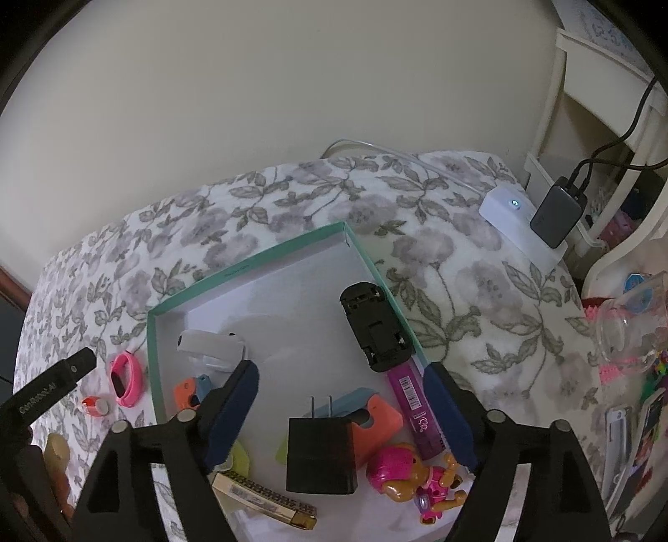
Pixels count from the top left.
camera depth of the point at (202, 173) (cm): 36.0
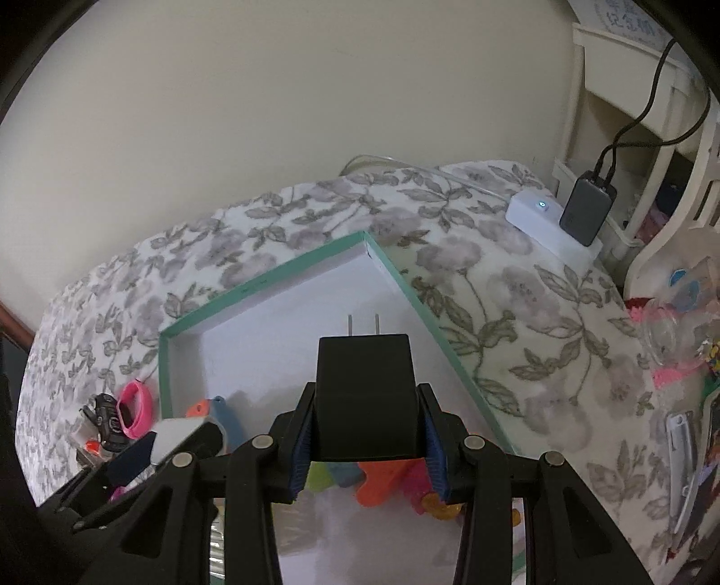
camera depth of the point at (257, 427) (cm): 19.2
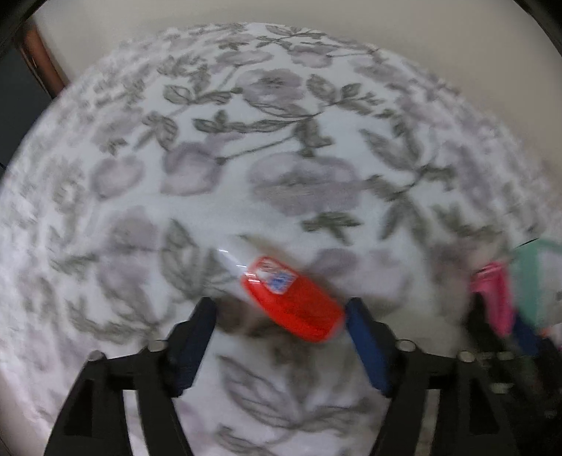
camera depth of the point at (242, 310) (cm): 11.9
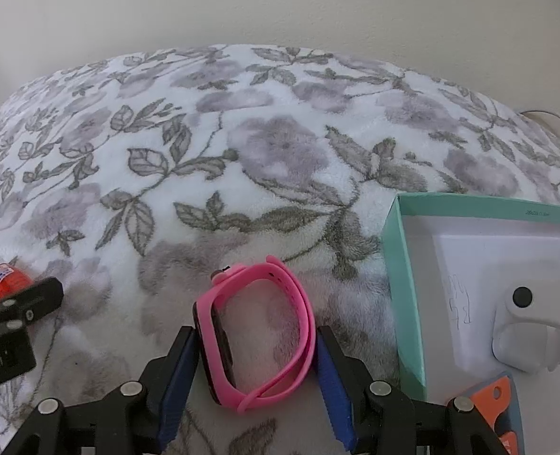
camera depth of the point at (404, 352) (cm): 10.4
